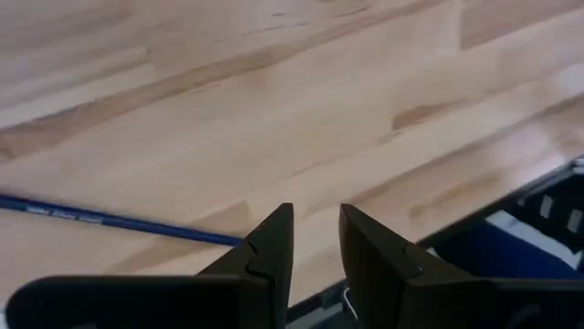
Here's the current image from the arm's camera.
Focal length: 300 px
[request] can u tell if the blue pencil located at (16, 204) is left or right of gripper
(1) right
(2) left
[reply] 2
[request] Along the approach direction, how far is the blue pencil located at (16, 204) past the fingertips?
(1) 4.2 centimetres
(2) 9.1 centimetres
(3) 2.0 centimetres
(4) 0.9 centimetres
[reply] 1
